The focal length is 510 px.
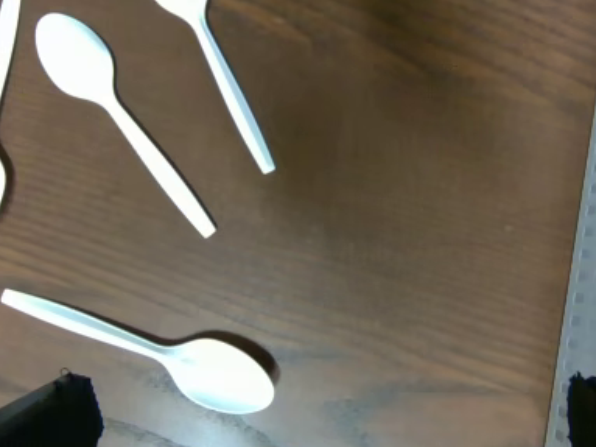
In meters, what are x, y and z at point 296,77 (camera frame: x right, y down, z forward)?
(0.000, -0.090, 0.311)

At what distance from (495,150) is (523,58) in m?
0.06

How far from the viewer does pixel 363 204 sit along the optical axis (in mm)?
306

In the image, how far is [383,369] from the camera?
29.9cm

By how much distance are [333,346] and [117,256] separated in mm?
138

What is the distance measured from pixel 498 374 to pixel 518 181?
120mm

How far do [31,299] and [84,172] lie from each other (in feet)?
0.26

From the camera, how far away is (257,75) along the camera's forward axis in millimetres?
311

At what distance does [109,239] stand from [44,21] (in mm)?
137

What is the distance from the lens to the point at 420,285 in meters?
0.30

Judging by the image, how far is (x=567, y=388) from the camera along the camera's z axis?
0.944 feet

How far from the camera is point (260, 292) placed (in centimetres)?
30.1

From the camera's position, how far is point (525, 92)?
313mm

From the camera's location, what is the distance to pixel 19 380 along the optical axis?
0.30 m

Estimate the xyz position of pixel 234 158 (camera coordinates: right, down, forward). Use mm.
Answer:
(-38, -39, 307)

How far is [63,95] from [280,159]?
135 millimetres

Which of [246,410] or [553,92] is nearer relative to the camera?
[246,410]

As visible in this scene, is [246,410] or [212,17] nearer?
[246,410]

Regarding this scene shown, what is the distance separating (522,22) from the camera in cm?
31.6

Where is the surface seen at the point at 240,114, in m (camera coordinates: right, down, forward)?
(-0.034, -0.066, 0.307)
